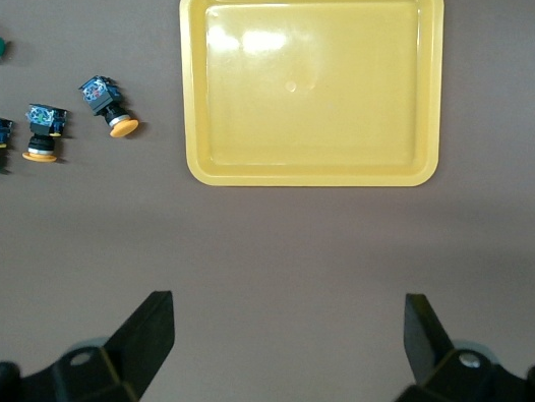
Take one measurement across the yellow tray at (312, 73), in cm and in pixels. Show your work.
Actual span: about 33.3 cm
Edges: (183, 81), (439, 81)
Span in pixels = 439 - 183 = 256 px
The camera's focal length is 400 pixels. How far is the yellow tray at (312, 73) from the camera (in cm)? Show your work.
Depth = focal length * actual span / span in pixels = 400 * 33.3 / 256 = 52.0 cm
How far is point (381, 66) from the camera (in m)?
0.526
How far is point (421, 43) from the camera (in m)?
0.516
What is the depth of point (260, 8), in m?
0.521
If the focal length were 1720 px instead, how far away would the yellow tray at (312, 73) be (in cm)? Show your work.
Depth = focal length * actual span / span in pixels = 1720 * 33.3 / 256 = 223.7 cm
